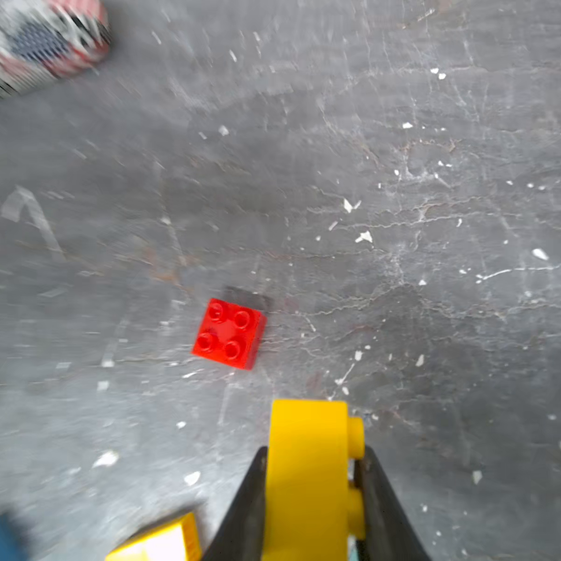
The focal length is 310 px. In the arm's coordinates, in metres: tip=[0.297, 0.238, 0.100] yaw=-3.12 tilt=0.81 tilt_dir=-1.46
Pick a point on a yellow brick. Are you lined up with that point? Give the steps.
Yellow brick: pixel (305, 485)
Spot straight below the gripper: (321, 460)
Gap right in the picture ≈ -0.002 m
Gap up in the picture ≈ -0.002 m
Picture right, in the arm's axes = (cos(yaw), sin(yaw)) = (cos(-3.12), sin(-3.12)) = (-1.000, -0.022)
Picture up, in the arm's axes = (-sin(yaw), cos(yaw)) = (0.022, -1.000)
Move = gap right · picture right + gap up · picture up = -0.002 · (-1.000, -0.022) + (-0.002) · (0.022, -1.000) = (0.002, 0.002) m
Target = tip + move = (0.297, 0.238) + (0.002, 0.002) = (0.299, 0.240) m
Length of the move = √(0.002² + 0.002²) = 0.003 m
Lined up (within 0.02 m)? 0.003 < 0.02, so yes
